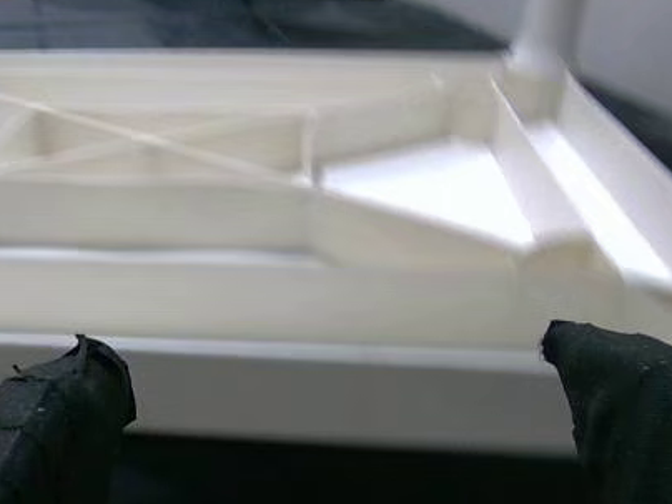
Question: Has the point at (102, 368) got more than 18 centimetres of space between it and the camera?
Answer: No.

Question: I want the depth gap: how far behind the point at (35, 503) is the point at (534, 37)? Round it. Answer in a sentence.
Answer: It's 38 centimetres deeper.

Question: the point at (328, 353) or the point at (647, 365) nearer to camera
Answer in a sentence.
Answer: The point at (647, 365) is in front.

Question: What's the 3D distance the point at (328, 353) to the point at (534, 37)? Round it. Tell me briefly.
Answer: Looks like 36 centimetres.

